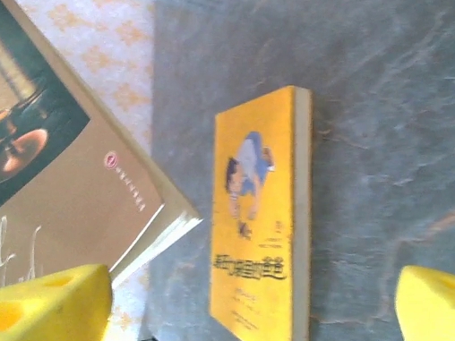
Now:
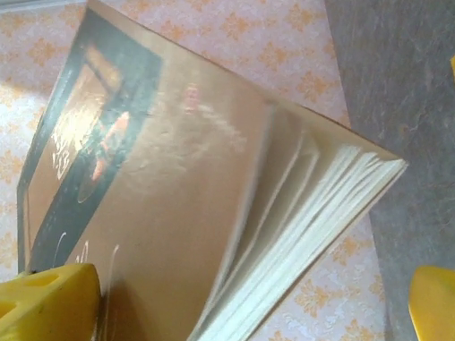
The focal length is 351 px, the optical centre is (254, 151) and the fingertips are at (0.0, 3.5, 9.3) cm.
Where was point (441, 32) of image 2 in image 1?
[217, 95]
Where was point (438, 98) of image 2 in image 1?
[208, 137]
